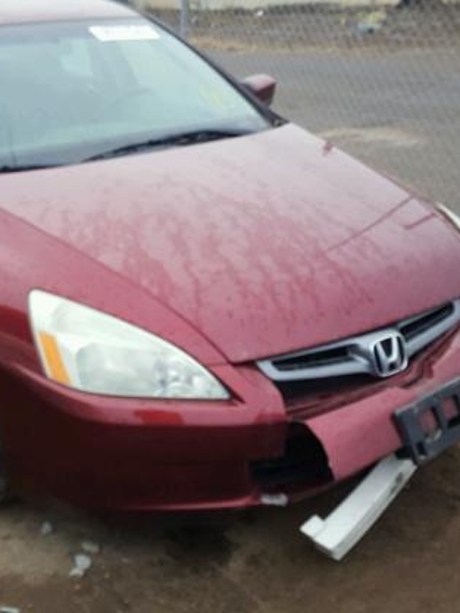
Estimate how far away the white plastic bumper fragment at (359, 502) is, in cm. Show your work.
Edge pixels: (317, 548), (407, 458)
Actual size ≈ 35.7 cm
Size in pixels = √((407 − 317)² + (548 − 458)²) = 127 px
Focal length ≈ 940 px
Depth = focal length × actual size ÷ size in pixels = 940 × 35.7 ÷ 127 = 264.2 cm
